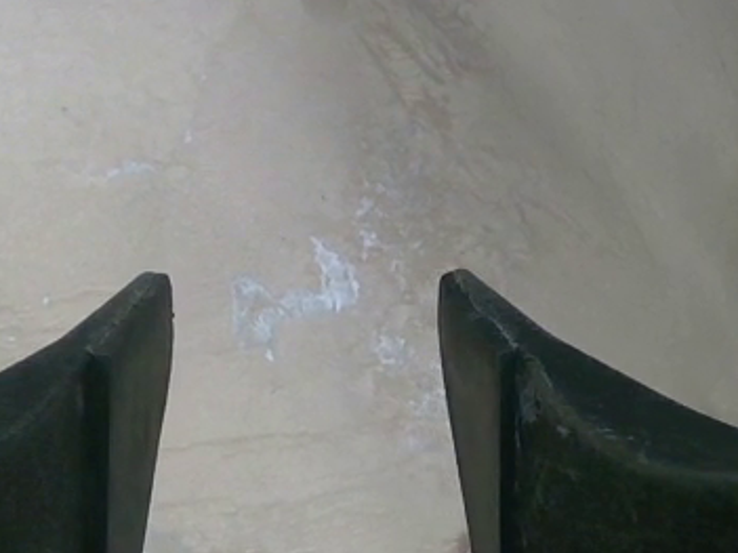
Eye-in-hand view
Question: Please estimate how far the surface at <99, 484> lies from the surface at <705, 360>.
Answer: Estimated: 14 in.

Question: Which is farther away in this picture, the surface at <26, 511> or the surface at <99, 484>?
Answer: It would be the surface at <99, 484>.

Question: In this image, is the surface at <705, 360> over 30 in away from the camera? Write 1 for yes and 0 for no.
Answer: 0

